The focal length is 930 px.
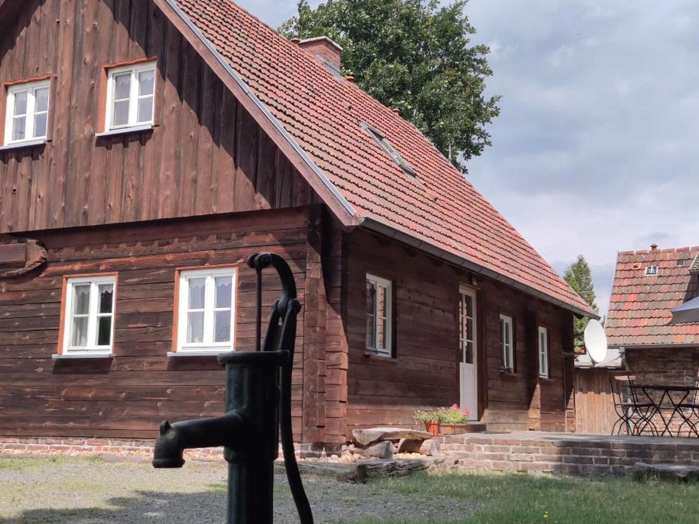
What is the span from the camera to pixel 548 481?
1039 cm

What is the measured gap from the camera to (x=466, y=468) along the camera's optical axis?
40.6ft

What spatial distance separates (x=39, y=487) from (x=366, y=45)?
2452 centimetres

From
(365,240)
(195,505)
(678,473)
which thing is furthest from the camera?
(365,240)

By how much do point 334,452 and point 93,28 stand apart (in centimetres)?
745

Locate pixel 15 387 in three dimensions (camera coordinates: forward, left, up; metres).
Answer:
(14.03, 4.99, -1.87)

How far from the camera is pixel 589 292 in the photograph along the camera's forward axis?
46.4 m

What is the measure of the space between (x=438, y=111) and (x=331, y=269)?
770 inches

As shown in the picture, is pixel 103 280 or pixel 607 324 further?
pixel 607 324

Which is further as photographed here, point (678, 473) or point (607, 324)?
point (607, 324)

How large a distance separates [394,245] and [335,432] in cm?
305

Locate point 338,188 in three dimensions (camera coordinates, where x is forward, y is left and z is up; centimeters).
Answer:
(1147, 14, 91)

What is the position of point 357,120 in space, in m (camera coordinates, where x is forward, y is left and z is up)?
(16.60, -0.14, 2.52)

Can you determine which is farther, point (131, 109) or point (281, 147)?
point (131, 109)

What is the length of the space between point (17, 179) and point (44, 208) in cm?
81

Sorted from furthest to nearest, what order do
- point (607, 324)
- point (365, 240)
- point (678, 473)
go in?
point (607, 324) → point (365, 240) → point (678, 473)

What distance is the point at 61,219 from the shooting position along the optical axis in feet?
45.8

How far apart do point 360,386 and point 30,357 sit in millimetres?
5152

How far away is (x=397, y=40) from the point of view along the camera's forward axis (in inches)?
1229

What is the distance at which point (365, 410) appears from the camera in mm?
12563

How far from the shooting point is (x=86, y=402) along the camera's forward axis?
43.9 ft

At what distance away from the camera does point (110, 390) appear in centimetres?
1320

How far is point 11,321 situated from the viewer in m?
14.2
